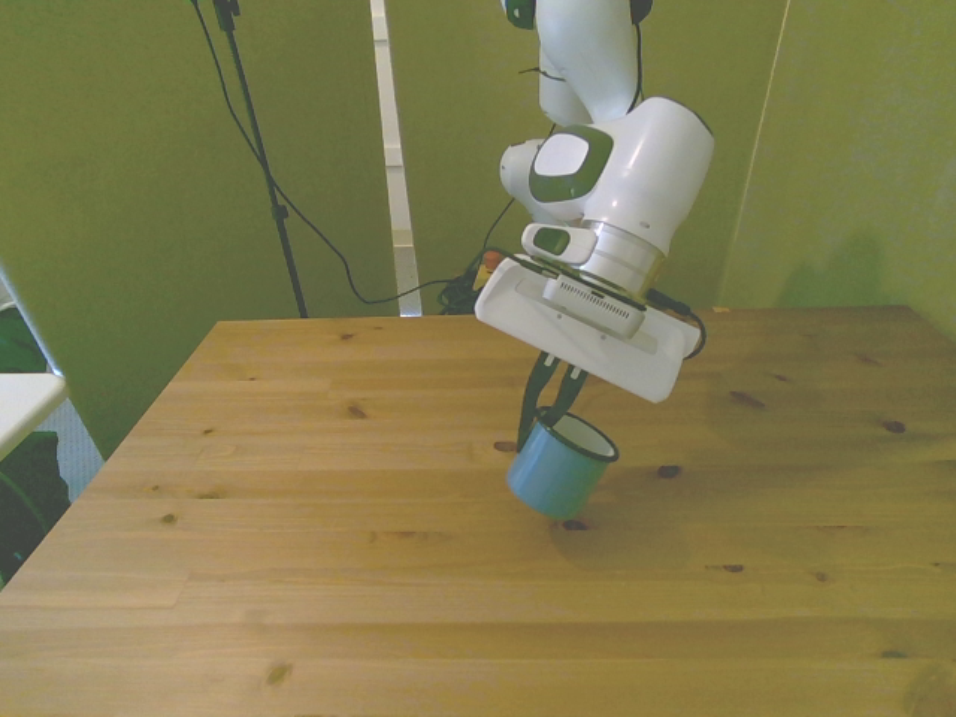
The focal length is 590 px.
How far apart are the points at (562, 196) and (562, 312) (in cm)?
11.5
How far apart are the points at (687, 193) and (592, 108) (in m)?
0.256
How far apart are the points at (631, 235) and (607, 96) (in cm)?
26.8
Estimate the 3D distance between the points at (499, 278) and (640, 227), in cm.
13.2
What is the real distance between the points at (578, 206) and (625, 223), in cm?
6.6
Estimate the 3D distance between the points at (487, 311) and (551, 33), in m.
0.351
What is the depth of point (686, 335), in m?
0.532
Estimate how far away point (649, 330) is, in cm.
53.5
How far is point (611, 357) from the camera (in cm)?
54.0
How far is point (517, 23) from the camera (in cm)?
83.6
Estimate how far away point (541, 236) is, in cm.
53.4
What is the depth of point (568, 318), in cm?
54.6
